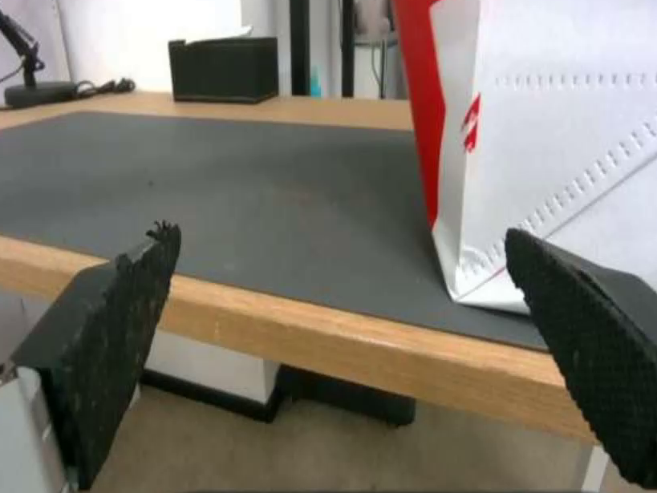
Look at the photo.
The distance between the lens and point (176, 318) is 27.3 centimetres.
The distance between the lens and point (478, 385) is 22.0 centimetres.
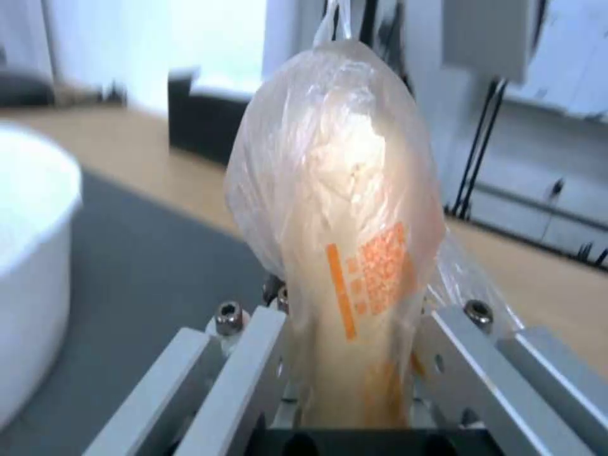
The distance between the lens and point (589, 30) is 193.6 centimetres.
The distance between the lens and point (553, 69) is 202.9 centimetres.
